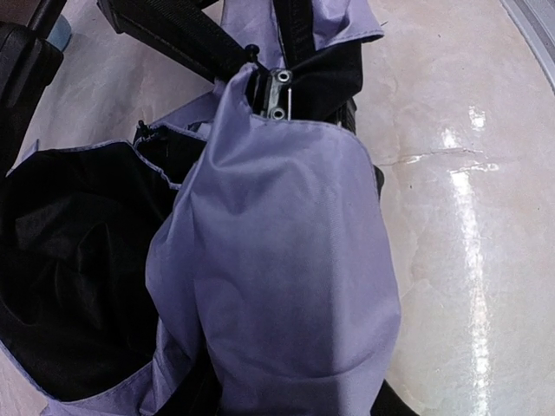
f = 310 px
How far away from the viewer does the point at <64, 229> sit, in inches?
5.0 inches.

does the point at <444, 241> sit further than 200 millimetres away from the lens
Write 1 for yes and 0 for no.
0

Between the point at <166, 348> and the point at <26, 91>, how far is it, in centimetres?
9.2 centimetres.

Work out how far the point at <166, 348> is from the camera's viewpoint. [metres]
0.084 metres.

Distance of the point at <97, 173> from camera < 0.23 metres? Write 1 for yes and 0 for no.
1

